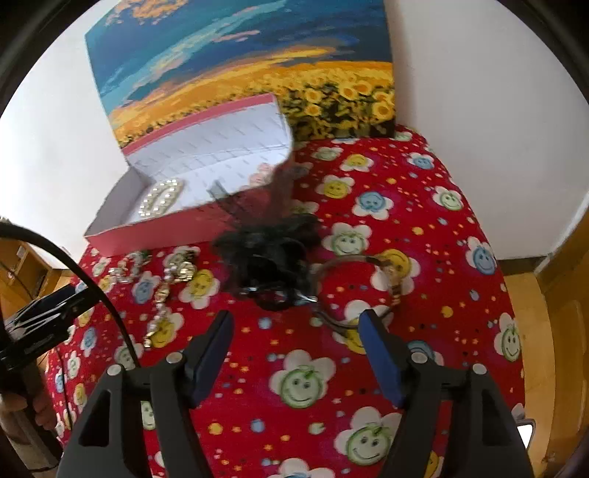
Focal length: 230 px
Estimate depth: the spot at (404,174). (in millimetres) ~222 mm
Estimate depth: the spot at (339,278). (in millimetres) ~164 mm
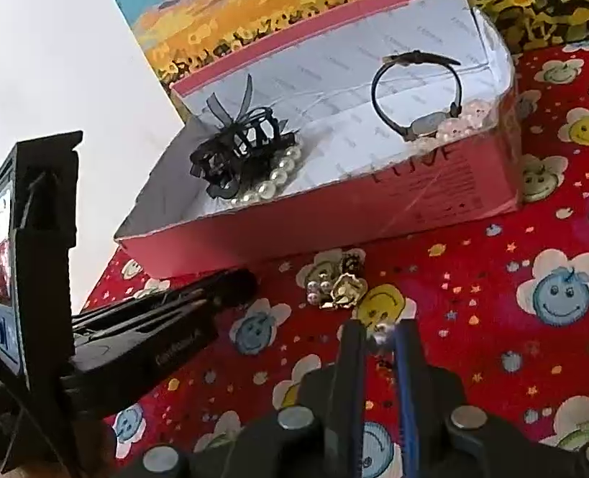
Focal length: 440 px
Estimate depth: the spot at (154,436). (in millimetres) ~231 mm
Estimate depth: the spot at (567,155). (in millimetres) ~205 mm
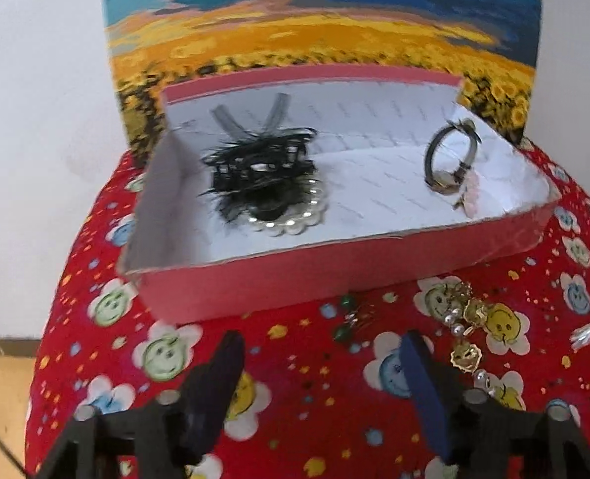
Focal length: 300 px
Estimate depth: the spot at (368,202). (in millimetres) ~224 mm
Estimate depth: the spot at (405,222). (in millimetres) ~206 mm
